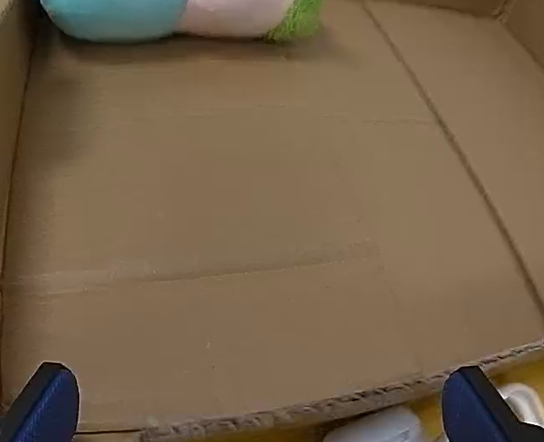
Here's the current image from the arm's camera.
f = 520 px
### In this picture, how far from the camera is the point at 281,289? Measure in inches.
8.7 in

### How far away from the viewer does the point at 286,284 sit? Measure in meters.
0.224 m

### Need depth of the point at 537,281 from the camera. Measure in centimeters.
25.3 cm

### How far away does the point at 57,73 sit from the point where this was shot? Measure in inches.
11.2 in

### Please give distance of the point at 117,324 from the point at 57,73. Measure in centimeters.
17.1 cm

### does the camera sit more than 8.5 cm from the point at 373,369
yes

